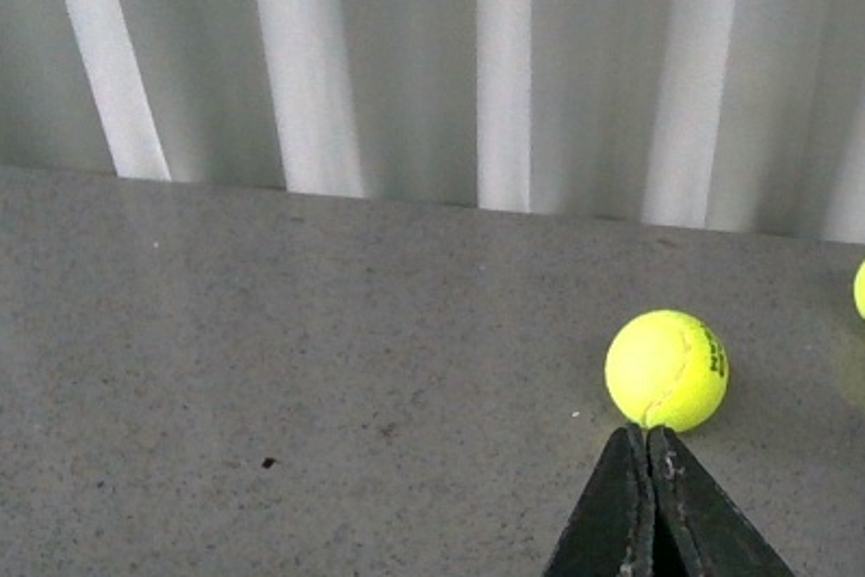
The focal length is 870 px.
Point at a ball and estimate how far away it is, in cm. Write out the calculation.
Pixel: (664, 367)
Endpoints: (605, 360), (729, 380)
Span in the image = sqrt((729 - 605)^2 + (380 - 360)^2) = 126 px
Actual span: about 6.7 cm
Depth = focal length * actual span / span in the image = 870 * 6.7 / 126 = 46.3 cm
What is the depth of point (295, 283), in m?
0.584
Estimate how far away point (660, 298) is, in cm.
59.5
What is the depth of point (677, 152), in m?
0.648
